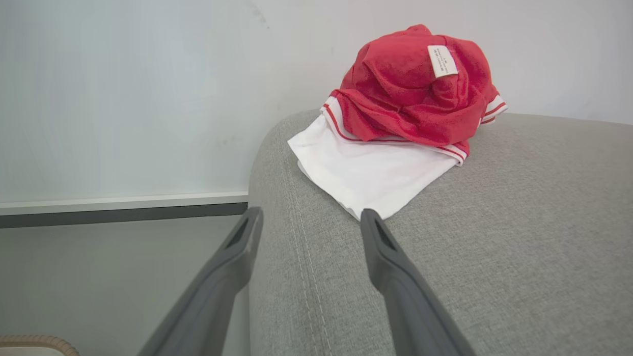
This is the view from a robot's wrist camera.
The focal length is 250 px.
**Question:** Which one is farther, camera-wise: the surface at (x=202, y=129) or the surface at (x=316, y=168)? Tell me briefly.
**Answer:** The surface at (x=202, y=129), it's more distant.

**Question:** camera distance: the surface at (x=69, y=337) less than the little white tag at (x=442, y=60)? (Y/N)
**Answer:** N

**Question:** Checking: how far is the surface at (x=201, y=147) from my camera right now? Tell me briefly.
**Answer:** That's 50.1 cm.

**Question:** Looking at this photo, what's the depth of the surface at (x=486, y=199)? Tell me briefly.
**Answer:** I'd say 19.4 cm.

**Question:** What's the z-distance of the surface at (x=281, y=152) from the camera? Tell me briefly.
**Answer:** Maybe 28.5 cm.

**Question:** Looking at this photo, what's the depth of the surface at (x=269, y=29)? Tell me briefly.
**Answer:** The depth is 41.1 cm.

